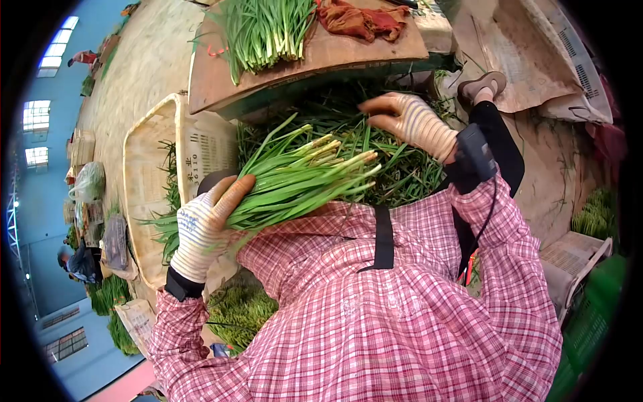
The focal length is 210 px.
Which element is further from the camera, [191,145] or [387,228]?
[191,145]

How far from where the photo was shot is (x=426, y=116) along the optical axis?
24.1 centimetres

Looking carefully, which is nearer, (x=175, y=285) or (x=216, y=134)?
(x=175, y=285)

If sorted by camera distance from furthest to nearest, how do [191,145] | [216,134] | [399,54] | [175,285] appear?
[216,134]
[191,145]
[399,54]
[175,285]

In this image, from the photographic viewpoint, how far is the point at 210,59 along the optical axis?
1.165ft

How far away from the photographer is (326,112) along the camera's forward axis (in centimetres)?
46.7

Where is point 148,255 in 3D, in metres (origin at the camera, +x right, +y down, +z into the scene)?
(-0.740, 0.213, 0.640)

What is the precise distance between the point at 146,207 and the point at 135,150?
0.869 ft

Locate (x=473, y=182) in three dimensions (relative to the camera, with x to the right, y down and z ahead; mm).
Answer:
(207, -32, 221)

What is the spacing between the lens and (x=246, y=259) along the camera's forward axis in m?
0.405

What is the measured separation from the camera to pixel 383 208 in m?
0.429

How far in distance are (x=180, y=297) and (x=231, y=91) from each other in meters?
0.388

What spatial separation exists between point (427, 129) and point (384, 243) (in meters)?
0.194

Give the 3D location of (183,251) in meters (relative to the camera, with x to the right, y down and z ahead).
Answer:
(-0.203, 0.068, 0.251)

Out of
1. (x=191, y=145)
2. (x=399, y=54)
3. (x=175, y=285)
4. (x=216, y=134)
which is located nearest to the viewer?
(x=175, y=285)

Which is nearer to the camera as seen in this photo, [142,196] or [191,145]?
[191,145]

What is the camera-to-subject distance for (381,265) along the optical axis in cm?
29.8

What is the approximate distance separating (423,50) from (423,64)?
0.529 ft

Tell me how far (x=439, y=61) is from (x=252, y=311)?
38.83 inches

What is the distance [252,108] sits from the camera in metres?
0.520

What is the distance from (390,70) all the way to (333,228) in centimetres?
41.1

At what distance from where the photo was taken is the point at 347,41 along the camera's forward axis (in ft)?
0.934

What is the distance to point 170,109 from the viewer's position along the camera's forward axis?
51.1 cm
